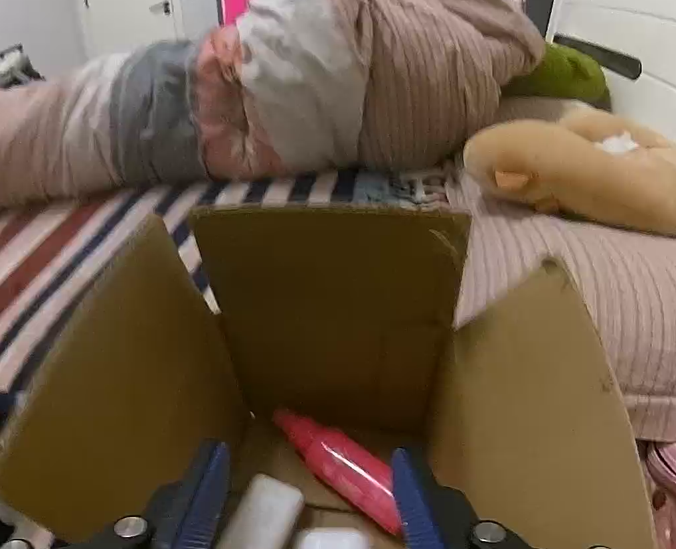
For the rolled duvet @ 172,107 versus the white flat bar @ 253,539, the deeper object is the rolled duvet.
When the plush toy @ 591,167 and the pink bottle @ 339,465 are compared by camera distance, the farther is the plush toy.
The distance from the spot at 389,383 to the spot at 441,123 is 17.8 inches.
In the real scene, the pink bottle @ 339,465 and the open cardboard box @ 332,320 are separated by 3.6 inches, point to point.
